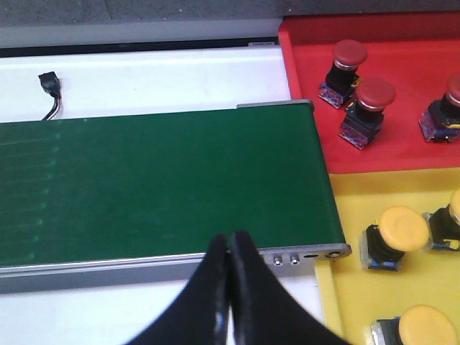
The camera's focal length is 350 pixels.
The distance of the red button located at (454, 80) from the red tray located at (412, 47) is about one hundred sixty millimetres.
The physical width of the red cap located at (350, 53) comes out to thirty-six millimetres.
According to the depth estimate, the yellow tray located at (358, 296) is three hundred twenty-five millimetres from the camera.
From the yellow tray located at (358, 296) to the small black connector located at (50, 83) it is four hundred thirty-seven millimetres.
